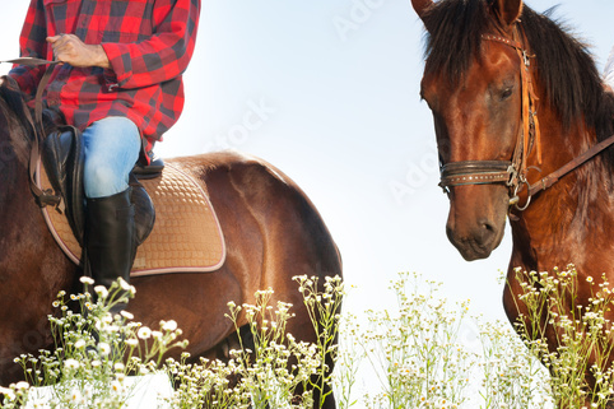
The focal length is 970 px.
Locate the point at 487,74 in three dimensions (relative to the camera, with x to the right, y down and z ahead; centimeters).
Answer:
(90, -65, 484)

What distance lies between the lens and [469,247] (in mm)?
4709

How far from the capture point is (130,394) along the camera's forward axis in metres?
3.53

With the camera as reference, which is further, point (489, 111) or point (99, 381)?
point (489, 111)

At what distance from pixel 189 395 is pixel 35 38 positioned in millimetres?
3233

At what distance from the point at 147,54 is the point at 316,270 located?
2.16 meters

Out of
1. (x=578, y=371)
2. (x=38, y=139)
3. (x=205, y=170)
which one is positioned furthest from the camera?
(x=205, y=170)

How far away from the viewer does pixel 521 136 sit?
16.1ft

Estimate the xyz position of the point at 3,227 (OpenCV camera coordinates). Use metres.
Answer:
(-1.64, 0.12, 5.29)

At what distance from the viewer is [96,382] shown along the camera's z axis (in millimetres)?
3507

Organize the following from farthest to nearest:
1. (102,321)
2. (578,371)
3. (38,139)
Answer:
(38,139) > (578,371) > (102,321)

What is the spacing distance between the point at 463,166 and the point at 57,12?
3.01 meters

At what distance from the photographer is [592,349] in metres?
4.81

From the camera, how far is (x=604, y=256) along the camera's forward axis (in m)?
5.18

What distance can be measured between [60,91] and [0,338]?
165 cm

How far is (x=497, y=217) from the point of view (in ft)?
15.5

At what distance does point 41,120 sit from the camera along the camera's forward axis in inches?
223

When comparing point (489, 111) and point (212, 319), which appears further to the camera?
point (212, 319)

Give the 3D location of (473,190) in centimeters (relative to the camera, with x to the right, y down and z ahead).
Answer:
(80, -7, 470)

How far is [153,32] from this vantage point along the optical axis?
243 inches

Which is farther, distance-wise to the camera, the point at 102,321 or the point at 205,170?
the point at 205,170

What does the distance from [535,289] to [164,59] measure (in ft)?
8.62

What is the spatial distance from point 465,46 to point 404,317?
1.46m
